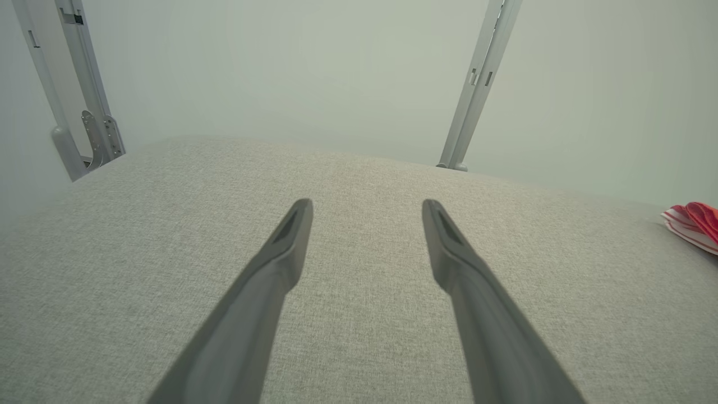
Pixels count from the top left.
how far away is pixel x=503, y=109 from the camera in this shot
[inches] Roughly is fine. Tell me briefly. The camera sees pixel x=503, y=109 at a depth of 29in.
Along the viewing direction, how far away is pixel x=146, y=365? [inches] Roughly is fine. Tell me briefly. Pixel x=146, y=365 has a depth from the camera of 6in.
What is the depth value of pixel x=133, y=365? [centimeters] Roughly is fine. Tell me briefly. The distance from the camera to pixel x=133, y=365 is 16cm.
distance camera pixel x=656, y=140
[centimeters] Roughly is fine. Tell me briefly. From the viewpoint of this photo, pixel x=656, y=140 is 74cm away.
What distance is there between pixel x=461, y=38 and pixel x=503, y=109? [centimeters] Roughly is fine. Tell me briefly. The Euclidean distance from pixel x=461, y=38 to pixel x=503, y=109 measures 22cm.
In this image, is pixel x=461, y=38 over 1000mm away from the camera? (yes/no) no
